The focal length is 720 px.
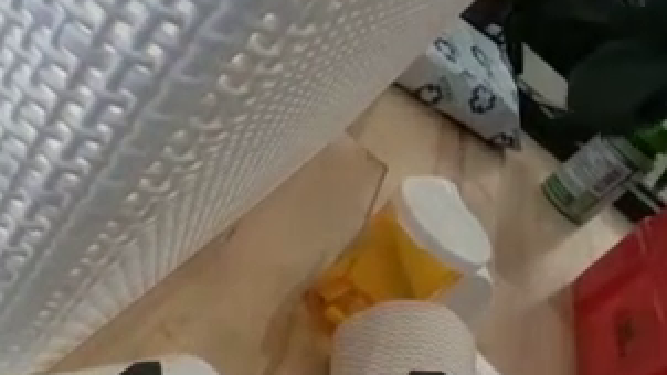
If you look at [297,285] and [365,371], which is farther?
[297,285]

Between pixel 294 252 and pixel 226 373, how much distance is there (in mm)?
95

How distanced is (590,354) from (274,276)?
0.818 ft

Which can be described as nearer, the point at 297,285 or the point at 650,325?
the point at 297,285

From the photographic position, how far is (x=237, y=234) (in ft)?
1.080

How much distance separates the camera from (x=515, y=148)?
68.5 centimetres

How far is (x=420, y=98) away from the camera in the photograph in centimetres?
63.5

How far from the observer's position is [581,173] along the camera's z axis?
2.191 ft

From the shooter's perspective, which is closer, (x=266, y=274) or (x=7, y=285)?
(x=7, y=285)

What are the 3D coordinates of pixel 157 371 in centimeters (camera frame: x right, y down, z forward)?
(-2.5, 2.6, 9.8)

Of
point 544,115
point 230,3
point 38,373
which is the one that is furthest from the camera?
point 544,115

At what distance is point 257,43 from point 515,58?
0.749 m

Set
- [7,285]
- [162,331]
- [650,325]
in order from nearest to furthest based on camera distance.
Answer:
1. [7,285]
2. [162,331]
3. [650,325]

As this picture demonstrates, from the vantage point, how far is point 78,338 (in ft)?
0.631

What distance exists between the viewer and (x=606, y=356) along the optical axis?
1.502 feet

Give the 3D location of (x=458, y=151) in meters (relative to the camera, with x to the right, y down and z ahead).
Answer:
(0.097, -0.027, 0.605)

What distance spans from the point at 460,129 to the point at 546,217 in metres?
0.103

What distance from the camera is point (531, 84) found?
0.819 meters

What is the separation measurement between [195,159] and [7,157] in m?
0.033

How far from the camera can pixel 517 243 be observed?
559 millimetres

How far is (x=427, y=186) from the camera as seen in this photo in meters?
0.355

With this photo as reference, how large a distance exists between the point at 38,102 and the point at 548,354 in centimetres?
42.1

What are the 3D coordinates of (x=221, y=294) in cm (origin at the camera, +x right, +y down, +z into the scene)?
(-4.7, 4.5, 29.4)
